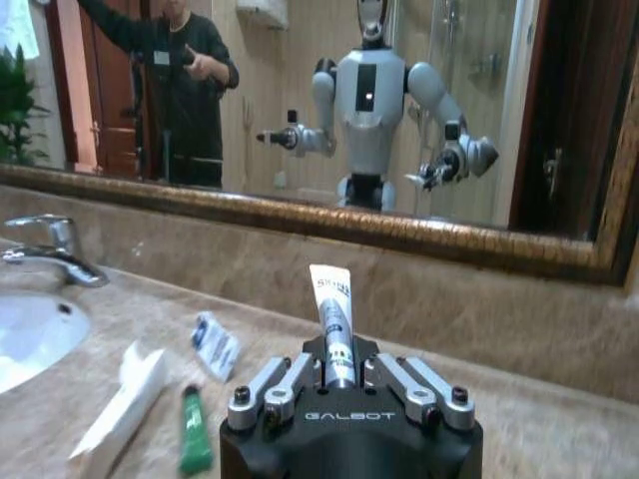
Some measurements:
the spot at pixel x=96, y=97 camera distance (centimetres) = 246.7
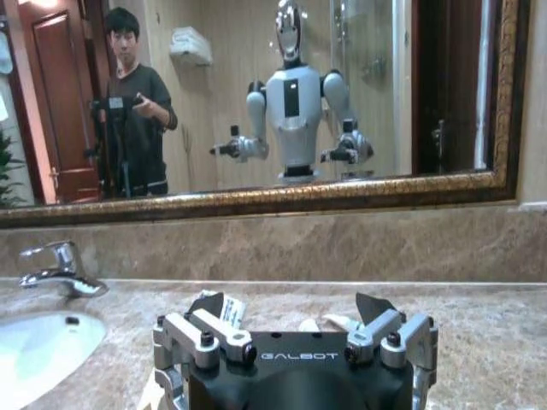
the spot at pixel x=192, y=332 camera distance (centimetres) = 12.9
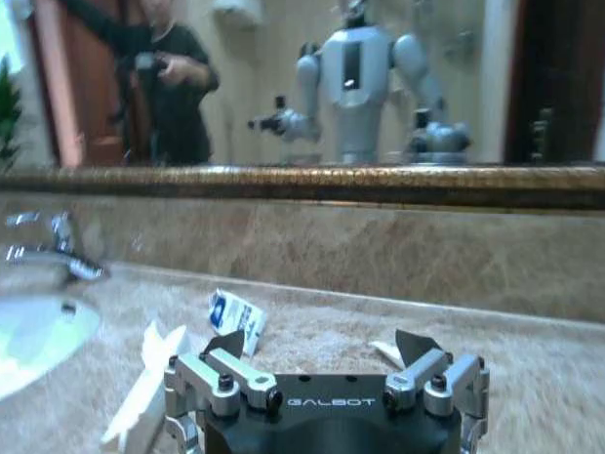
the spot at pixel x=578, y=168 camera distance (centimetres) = 43.2
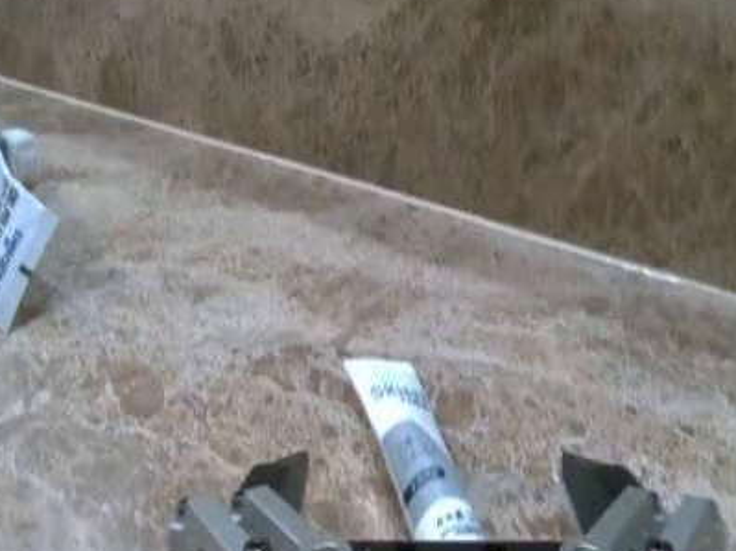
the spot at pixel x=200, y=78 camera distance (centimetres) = 44.6
